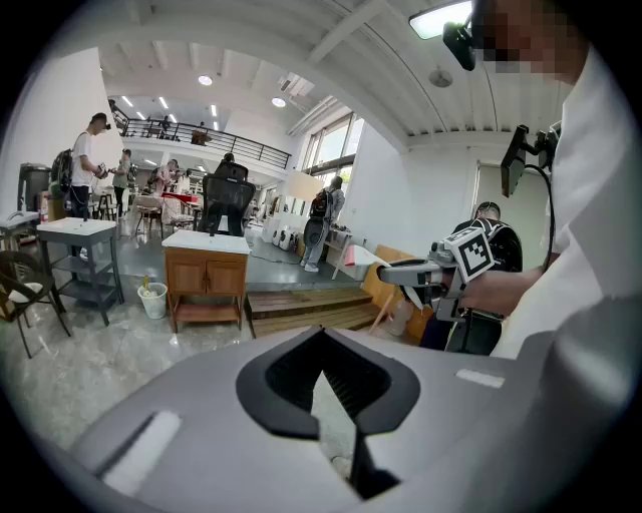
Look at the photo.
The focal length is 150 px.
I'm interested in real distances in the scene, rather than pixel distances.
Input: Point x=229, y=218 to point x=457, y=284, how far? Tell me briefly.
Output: Around 1.69 m.
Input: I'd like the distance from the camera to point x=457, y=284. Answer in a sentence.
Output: Point x=457, y=284 sits about 0.19 m away.
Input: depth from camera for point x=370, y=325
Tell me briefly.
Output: Somewhere near 1.80 m.
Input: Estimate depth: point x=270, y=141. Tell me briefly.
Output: Roughly 5.55 m from the viewpoint.
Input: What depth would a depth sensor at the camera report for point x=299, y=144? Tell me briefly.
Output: Estimated at 5.76 m.
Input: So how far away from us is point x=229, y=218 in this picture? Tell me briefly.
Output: About 1.38 m from the camera.
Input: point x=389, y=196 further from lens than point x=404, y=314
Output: Yep.
